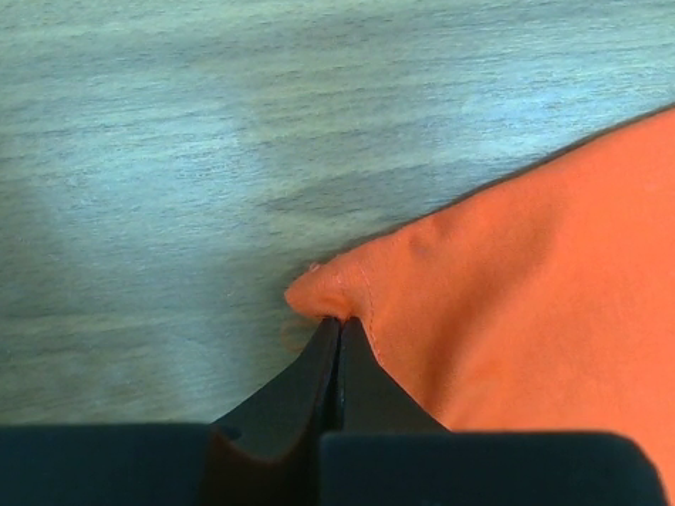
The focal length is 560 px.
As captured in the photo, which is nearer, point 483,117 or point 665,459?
point 483,117

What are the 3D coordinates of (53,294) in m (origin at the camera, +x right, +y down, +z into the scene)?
(-0.075, 0.011, 0.150)

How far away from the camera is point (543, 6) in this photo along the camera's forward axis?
142 mm

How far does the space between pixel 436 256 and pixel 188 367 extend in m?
0.075

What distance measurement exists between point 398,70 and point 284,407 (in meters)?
0.094

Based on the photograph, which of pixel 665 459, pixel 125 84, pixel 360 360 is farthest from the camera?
pixel 665 459

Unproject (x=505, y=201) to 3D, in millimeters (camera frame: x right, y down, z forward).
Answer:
(46, -14, 149)

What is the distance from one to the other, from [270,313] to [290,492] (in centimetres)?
10.8

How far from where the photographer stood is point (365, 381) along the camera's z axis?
0.097m

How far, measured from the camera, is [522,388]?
0.161m

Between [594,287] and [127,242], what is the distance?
0.426 feet

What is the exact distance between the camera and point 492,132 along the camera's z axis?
14.8 centimetres

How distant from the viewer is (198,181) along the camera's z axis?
0.479 ft

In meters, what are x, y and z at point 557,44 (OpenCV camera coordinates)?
(0.058, -0.055, 0.144)

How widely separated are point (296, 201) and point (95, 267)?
0.056 metres

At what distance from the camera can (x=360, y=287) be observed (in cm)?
14.9

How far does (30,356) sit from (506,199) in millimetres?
135

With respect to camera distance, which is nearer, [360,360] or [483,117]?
[360,360]

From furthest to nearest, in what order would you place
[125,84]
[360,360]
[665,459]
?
[665,459]
[125,84]
[360,360]

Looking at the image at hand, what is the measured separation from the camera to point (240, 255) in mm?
151

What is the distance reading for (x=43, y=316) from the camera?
15.1 centimetres

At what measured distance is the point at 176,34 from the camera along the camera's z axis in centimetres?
13.8

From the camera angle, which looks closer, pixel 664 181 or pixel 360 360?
pixel 360 360
